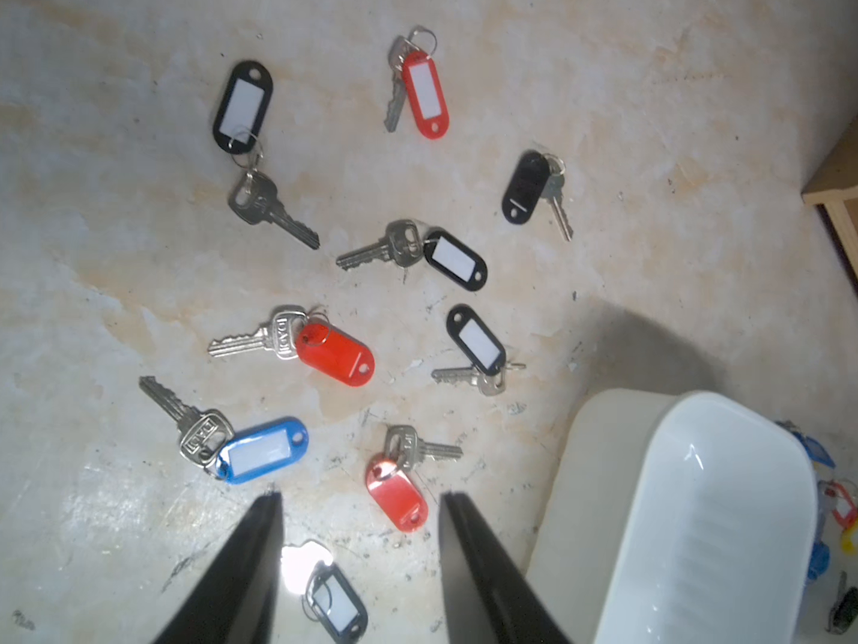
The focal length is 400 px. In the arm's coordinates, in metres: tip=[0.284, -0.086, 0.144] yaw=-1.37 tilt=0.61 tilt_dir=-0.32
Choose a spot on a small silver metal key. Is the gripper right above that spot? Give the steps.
Small silver metal key: pixel (260, 206)
Spot straight below the gripper: (294, 396)
Gap right in the picture: about -0.019 m
Gap up in the picture: about 0.095 m
Picture right, in the arm's axes = (cos(yaw), sin(yaw)) = (cos(-1.37), sin(-1.37)) = (0.199, -0.980)
Picture up, in the arm's axes = (-sin(yaw), cos(yaw)) = (0.980, 0.199)
Move = gap right * picture right + gap up * picture up = -0.019 * (0.199, -0.980) + 0.095 * (0.980, 0.199) = (0.089, 0.038) m
Goal = tip + move = (0.284, -0.086) + (0.089, 0.038) = (0.373, -0.048) m
Distance to move = sqrt(0.089^2 + 0.038^2) = 0.097 m
Lined up (within 0.02 m)? 0.097 >= 0.02, so no
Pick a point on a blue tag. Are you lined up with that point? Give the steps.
Blue tag: pixel (268, 447)
Spot straight below the gripper: (294, 396)
Gap right in the picture: about -0.014 m
Gap up in the picture: about -0.024 m
Picture right, in the arm's axes = (cos(yaw), sin(yaw)) = (cos(-1.37), sin(-1.37)) = (0.199, -0.980)
Picture up, in the arm's axes = (-sin(yaw), cos(yaw)) = (0.980, 0.199)
Move = gap right * picture right + gap up * picture up = -0.014 * (0.199, -0.980) + (-0.024) * (0.980, 0.199) = (-0.026, 0.009) m
Goal = tip + move = (0.284, -0.086) + (-0.026, 0.009) = (0.258, -0.077) m
Distance to move = sqrt((-0.026)^2 + 0.009^2) = 0.028 m
Lined up (within 0.02 m)? 0.028 >= 0.02, so no
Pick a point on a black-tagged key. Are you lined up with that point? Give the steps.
Black-tagged key: pixel (468, 330)
Spot straight below the gripper: (294, 396)
Gap right in the picture: about 0.106 m
Gap up in the picture: about 0.030 m
Picture right, in the arm's axes = (cos(yaw), sin(yaw)) = (cos(-1.37), sin(-1.37)) = (0.199, -0.980)
Picture up, in the arm's axes = (-sin(yaw), cos(yaw)) = (0.980, 0.199)
Move = gap right * picture right + gap up * picture up = 0.106 * (0.199, -0.980) + 0.030 * (0.980, 0.199) = (0.050, -0.098) m
Goal = tip + move = (0.284, -0.086) + (0.050, -0.098) = (0.334, -0.184) m
Distance to move = sqrt(0.050^2 + (-0.098)^2) = 0.110 m
Lined up (within 0.02 m)? 0.110 >= 0.02, so no
